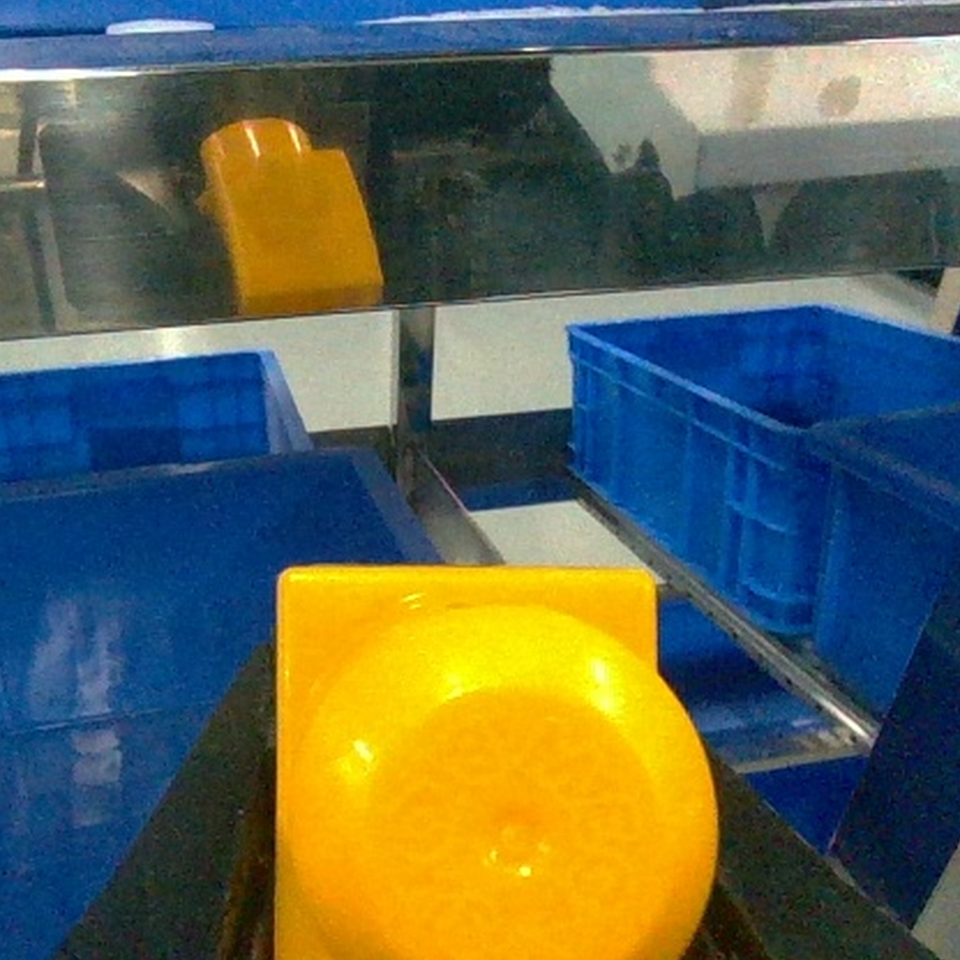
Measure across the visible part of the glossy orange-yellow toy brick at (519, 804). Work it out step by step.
Actual size ≈ 3.0 cm
Endpoints: (278, 804), (716, 804)
Size in the image = 716 - 278 = 438 px
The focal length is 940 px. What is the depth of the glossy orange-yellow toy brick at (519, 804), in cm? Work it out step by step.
Distance from the camera = focal length × actual size / size in the image = 940 × 3.0 / 438 = 6.4 cm
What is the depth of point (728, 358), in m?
1.054
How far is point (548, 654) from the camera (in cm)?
6.6
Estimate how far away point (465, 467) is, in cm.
104.0
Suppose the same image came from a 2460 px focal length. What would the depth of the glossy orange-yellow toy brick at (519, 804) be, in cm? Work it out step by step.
Distance from the camera = focal length × actual size / size in the image = 2460 × 3.0 / 438 = 16.8 cm
